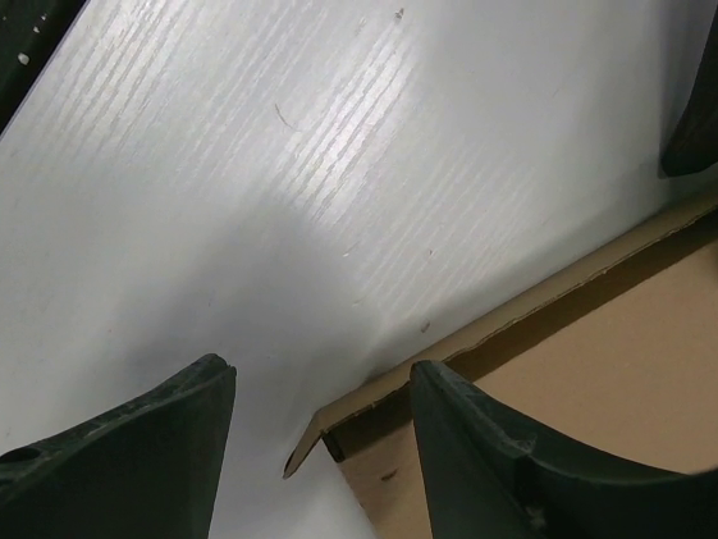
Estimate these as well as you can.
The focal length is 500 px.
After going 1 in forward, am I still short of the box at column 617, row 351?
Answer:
nope
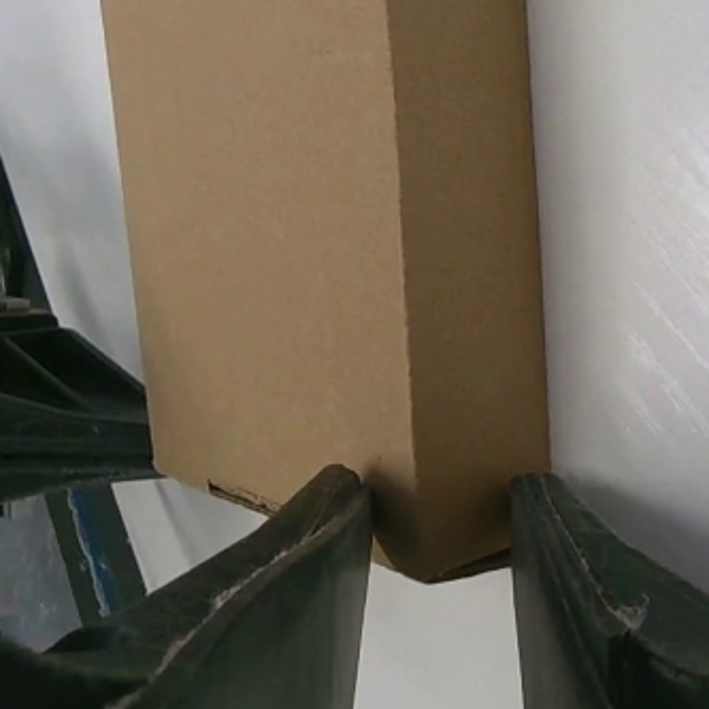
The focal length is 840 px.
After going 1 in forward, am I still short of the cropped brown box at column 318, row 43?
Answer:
yep
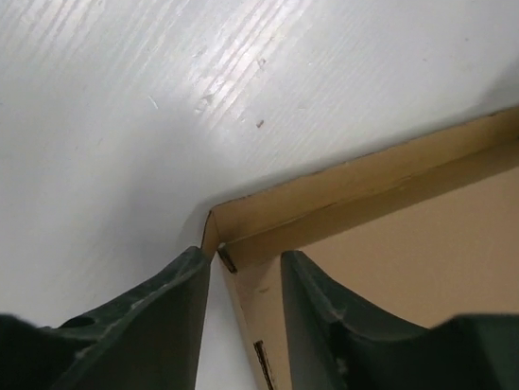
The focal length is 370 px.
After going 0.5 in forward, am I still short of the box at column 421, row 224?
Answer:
yep
